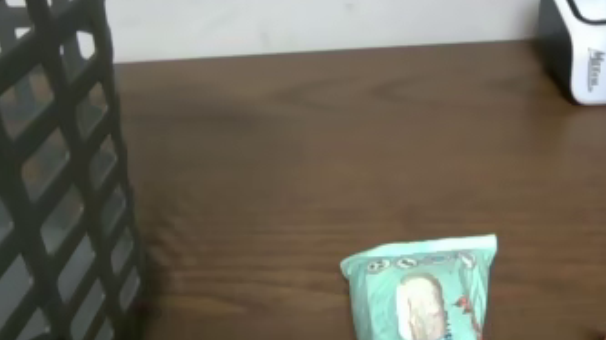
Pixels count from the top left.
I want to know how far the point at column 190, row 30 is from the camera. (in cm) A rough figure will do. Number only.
61
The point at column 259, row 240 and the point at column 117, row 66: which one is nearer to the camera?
point at column 259, row 240
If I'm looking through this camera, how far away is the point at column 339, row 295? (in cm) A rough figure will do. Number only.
33
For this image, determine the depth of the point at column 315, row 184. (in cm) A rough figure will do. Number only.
42
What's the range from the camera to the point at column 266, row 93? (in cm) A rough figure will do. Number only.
54
